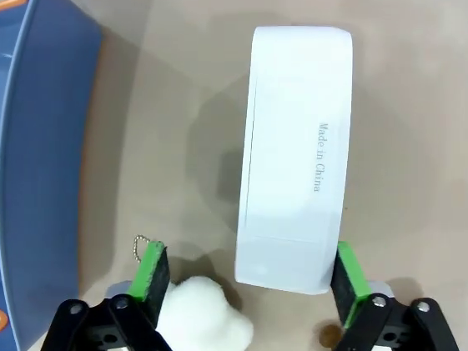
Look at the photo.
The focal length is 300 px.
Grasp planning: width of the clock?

46 millimeters

